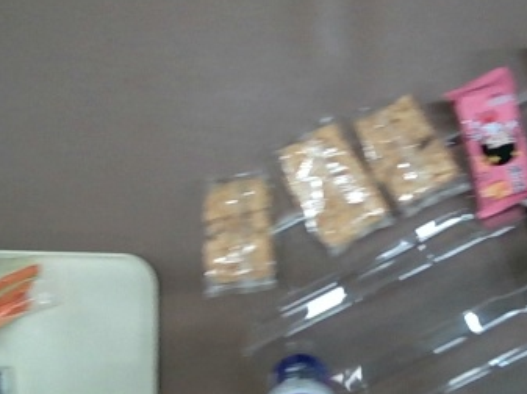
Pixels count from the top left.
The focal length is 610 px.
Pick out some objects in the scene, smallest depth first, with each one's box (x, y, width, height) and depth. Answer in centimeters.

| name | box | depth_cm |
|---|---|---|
| packaged sandwich | [202, 174, 75, 123] | 55.0 |
| packaged sandwich | [353, 95, 107, 119] | 55.3 |
| packaged sandwich | [278, 124, 113, 129] | 55.8 |

